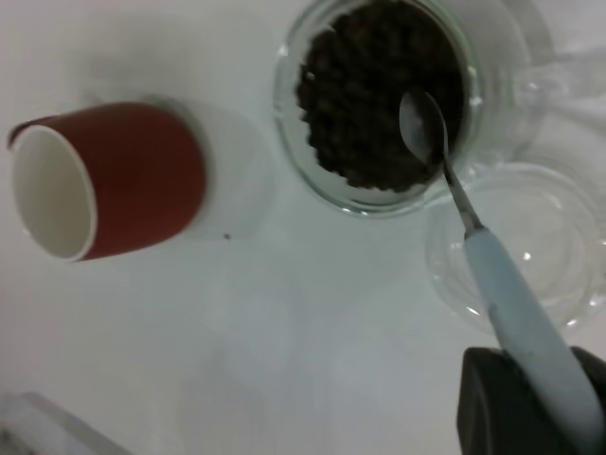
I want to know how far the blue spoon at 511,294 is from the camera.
122 mm

